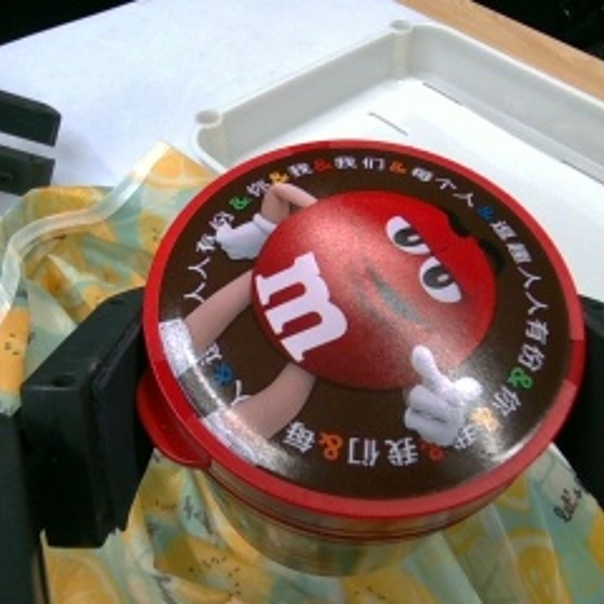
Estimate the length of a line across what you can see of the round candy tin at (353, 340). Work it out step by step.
True size ≈ 6.5 cm
Opposite edges: (206, 188), (499, 490)
Size in pixels = √((499 − 206)² + (490 − 188)²) = 421 px
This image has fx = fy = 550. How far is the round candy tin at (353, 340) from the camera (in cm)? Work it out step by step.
Depth = focal length × true size ÷ size in pixels = 550 × 6.5 ÷ 421 = 8.5 cm
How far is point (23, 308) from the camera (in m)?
0.216
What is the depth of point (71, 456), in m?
0.068
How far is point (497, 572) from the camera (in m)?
0.164
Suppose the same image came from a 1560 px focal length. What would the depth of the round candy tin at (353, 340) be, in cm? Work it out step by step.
Depth = focal length × true size ÷ size in pixels = 1560 × 6.5 ÷ 421 = 24.1 cm
